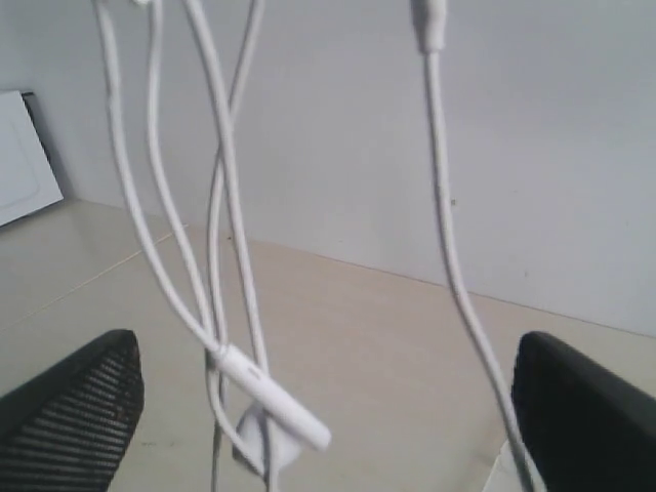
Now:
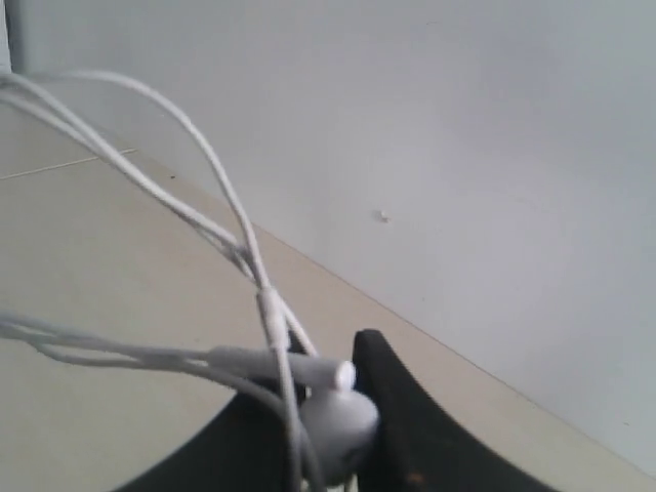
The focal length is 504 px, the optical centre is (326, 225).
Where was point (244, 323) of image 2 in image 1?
[345, 353]
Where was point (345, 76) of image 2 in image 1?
[371, 67]
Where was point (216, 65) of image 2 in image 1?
[243, 108]
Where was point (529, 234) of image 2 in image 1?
[633, 158]
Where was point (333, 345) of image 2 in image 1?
[448, 351]
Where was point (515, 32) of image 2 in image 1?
out of view
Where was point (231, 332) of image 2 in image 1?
[334, 366]
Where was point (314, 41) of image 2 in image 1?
[328, 45]
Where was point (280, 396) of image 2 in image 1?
on the gripper
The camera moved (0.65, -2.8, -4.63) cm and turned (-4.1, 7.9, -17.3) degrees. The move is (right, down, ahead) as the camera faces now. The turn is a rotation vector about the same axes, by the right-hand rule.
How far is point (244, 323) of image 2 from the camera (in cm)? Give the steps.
Same point in image 1: (345, 353)
Lens distortion: small
Corrected for the turn = (345, 353) rotated by (4.1, -7.9, 17.3) degrees = (243, 306)
Parallax in y = 306 - 323 = -17 px
Pixels from centre = 306 - 225 = 81 px
Depth = (focal length × move down - pixels from centre × move ahead) / parallax = (504 × (-2.8) - 81 × (-4.63)) / (-17) = (-1411.2 - (-375.03)) / (-17) = -1036.17 / (-17) = 61.0 cm
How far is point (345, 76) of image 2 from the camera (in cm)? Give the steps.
Same point in image 1: (371, 67)
Lens distortion: small
Corrected for the turn = (371, 67) rotated by (4.1, -7.9, 17.3) degrees = (354, 39)
Parallax in y = 39 - 76 = -37 px
Pixels from centre = 39 - 225 = -186 px
Depth = (focal length × move down - pixels from centre × move ahead) / parallax = (504 × (-2.8) - (-186) × (-4.63)) / (-37) = (-1411.2 - 861.18) / (-37) = -2272.38 / (-37) = 61.4 cm
